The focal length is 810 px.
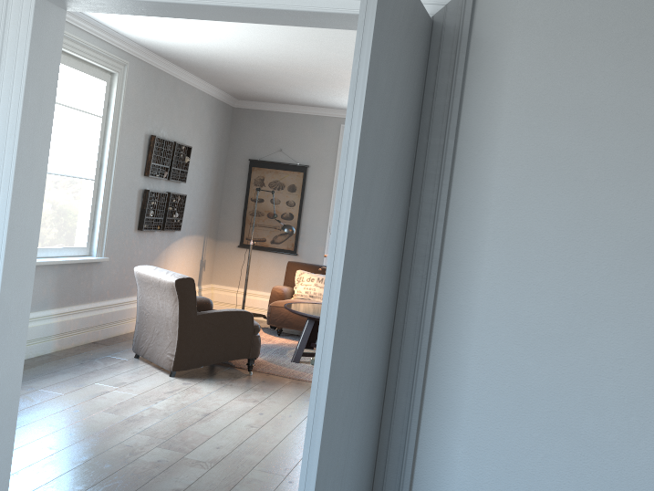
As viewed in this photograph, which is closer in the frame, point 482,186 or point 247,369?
point 482,186

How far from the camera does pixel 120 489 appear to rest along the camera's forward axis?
3761mm

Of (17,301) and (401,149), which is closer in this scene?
(401,149)

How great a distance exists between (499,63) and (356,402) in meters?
1.17

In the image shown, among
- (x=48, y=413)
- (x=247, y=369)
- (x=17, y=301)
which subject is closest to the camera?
(x=17, y=301)

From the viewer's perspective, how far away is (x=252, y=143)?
10.3 m

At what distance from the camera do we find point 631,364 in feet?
8.36

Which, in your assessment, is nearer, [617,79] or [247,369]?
[617,79]

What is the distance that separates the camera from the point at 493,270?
263 cm

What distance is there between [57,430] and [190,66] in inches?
181

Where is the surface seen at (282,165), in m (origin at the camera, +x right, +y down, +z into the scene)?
(-0.56, -1.01, 10.15)

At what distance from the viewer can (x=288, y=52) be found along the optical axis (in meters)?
6.84

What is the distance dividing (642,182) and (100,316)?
5.76 metres

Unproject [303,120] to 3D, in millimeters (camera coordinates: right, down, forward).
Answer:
(-300, -1579, 10147)

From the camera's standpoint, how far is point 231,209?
1034 centimetres

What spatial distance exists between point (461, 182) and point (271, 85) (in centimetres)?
636

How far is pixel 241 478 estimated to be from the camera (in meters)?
4.16

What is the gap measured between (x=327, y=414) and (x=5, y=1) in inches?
78.6

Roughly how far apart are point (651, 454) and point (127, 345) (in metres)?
5.56

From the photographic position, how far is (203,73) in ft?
27.8

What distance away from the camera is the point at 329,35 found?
6.01 meters

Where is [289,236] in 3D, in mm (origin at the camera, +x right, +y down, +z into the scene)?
(-472, -109, 10152)

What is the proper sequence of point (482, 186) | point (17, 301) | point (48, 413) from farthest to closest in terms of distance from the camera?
point (48, 413) > point (17, 301) > point (482, 186)
